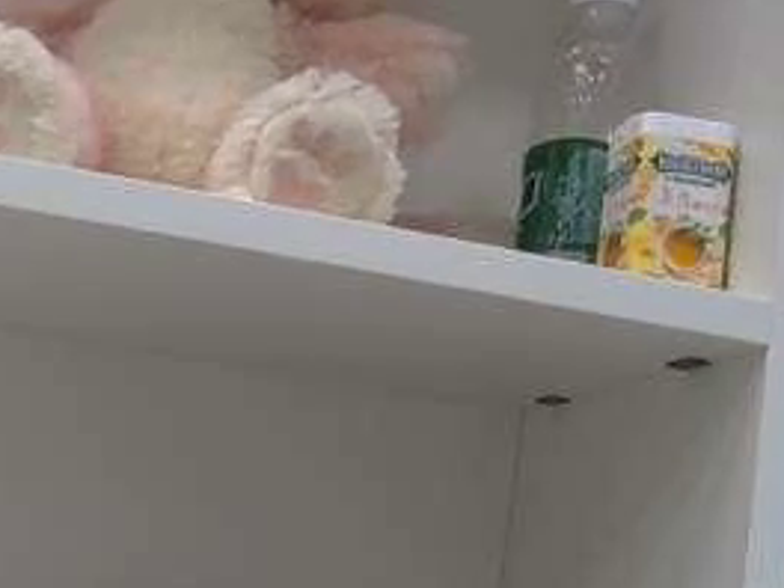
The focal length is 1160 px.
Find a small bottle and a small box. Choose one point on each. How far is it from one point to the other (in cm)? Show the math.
Small bottle: pixel (559, 203), depth: about 52.1 cm
Small box: pixel (672, 161), depth: about 46.3 cm
Offset across the image: about 3.0 cm
Depth offset = 52.1 - 46.3 = 5.8 cm
Distance = sqrt(offset across the image^2 + depth offset^2) = sqrt(3.0^2 + 5.8^2) = 6.5 cm
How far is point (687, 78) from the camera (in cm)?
52.4
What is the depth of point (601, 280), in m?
0.42
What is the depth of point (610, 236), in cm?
48.4
